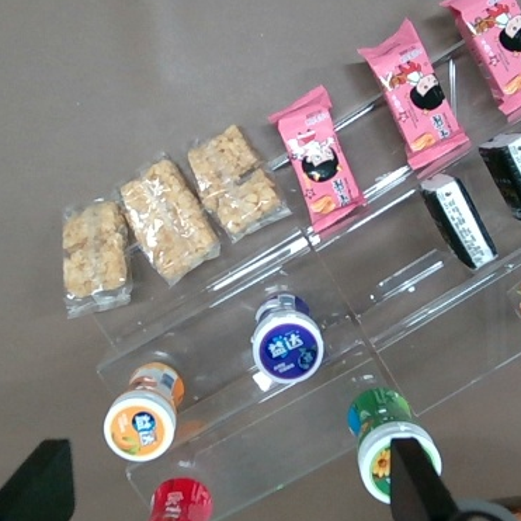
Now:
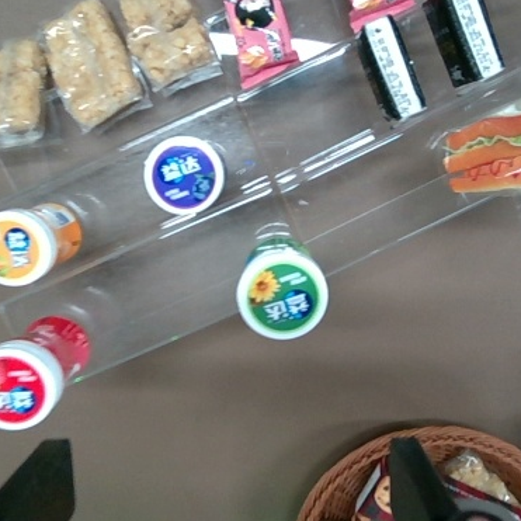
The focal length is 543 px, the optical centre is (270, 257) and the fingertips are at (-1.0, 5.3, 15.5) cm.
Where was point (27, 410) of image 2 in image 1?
out of view
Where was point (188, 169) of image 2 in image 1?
[292, 345]
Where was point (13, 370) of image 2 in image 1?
out of view
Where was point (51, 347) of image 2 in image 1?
[187, 520]
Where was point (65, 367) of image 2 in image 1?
out of view
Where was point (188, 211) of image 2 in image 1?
[295, 380]
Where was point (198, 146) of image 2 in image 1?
[299, 323]
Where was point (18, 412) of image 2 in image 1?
out of view
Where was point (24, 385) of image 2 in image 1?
out of view
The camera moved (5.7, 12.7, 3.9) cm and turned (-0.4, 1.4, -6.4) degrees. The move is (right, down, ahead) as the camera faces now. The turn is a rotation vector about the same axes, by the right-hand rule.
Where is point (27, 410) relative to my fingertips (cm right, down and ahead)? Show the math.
Same point in image 1: out of view, so can't triangulate
Depth ~ 34.1 cm
Right of the camera ~ -15.4 cm
Down from the camera ~ 9.7 cm
From the fingertips = (right, down, depth) - fingertips = (-15.4, 9.7, 34.1) - (-1.0, 5.3, 15.5) = (-14.4, 4.4, 18.6) cm
Between the fingers? no
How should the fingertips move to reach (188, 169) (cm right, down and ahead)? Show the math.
Same point in image 1: (292, 345)
Lens distortion: small
With the camera's turn undone = (292, 345) rotated by (0.4, -1.4, 6.4) degrees = (269, 342)
Parallax in y = 342 - 169 = 173 px
Pixels from centre = 342 - 257 = 85 px
Depth = (focal length * move down - pixels from centre * move ahead) / parallax = (543 * 12.7 - 85 * 3.9) / 173 = (6896.1 - 331.5) / 173 = 6564.6 / 173 = 37.9 cm
Right of the camera = (x - centre x) * depth / focal length = (188 - 270) * 37.9 / 543 = -5.7 cm
Down from the camera = (y - centre y) * depth / focal length = (169 - 257) * 37.9 / 543 = -6.1 cm
From the fingertips = (right, down, depth) - fingertips = (-5.7, -6.1, 37.9) - (-1.0, 5.3, 15.5) = (-4.7, -11.4, 22.4) cm
Between the fingers? no
